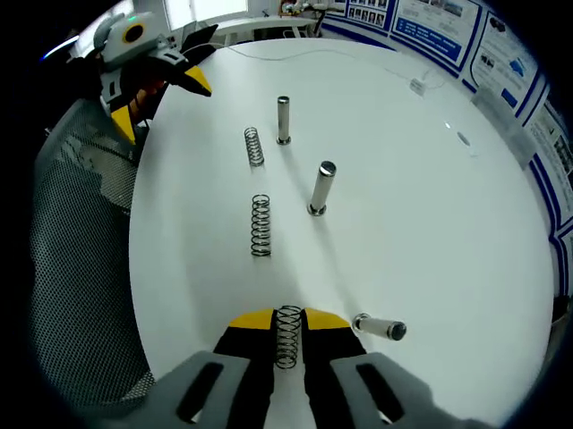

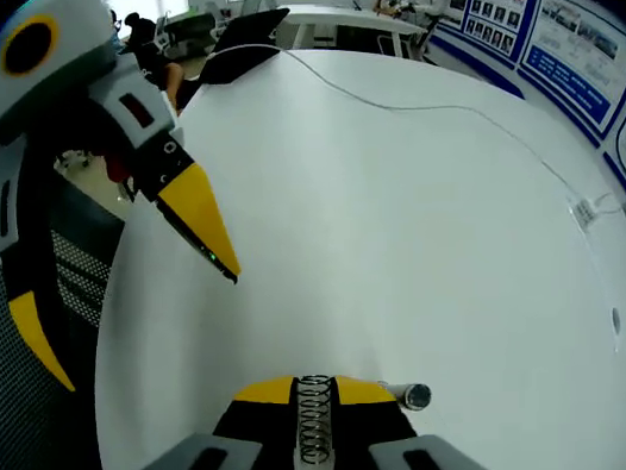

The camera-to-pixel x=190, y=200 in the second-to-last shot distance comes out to 0.175 metres.
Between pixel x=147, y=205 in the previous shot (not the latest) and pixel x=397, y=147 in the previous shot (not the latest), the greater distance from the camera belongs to pixel x=397, y=147 in the previous shot (not the latest).
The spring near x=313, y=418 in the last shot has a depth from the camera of 0.097 metres.
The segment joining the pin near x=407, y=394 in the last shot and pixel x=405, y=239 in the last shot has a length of 0.127 metres.
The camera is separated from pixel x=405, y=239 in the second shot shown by 0.184 metres.
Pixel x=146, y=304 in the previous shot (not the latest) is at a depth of 0.130 metres.
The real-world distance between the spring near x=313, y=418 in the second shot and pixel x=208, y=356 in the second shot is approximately 0.075 metres.
